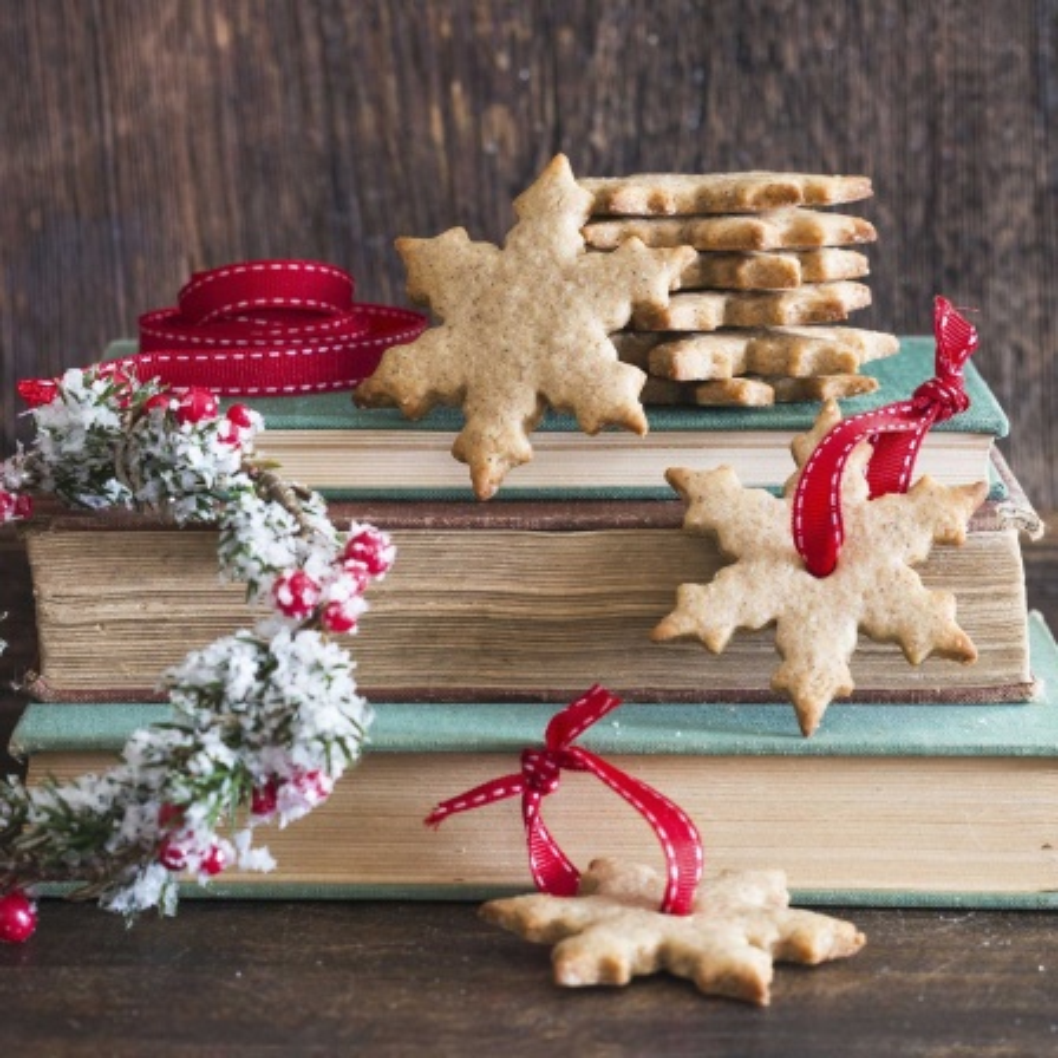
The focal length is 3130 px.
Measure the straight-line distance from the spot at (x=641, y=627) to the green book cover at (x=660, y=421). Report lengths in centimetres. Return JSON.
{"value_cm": 4.2}
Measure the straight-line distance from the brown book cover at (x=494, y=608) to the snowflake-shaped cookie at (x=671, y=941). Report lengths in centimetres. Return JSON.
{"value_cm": 8.6}
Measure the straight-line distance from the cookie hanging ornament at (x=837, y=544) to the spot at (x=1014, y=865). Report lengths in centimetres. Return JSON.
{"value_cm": 7.2}
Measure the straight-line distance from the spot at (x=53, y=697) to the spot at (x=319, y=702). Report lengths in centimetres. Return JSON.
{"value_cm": 8.4}
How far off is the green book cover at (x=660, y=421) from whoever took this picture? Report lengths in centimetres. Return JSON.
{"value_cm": 63.3}
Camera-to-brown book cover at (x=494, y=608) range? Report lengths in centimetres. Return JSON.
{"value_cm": 62.6}
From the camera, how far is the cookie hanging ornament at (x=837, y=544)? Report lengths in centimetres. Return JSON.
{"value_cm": 60.4}
